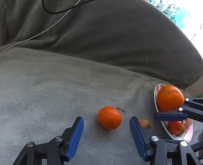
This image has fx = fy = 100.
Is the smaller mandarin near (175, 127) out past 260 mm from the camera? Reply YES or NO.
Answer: NO
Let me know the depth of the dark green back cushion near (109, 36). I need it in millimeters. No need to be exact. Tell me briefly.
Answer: Maybe 237 mm.
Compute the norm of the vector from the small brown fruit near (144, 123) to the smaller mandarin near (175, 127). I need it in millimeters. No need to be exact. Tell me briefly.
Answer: I get 88 mm.
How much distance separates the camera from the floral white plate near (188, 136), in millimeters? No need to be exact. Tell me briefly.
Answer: Roughly 165 mm from the viewpoint.
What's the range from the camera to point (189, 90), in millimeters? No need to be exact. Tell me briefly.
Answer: 461 mm from the camera.
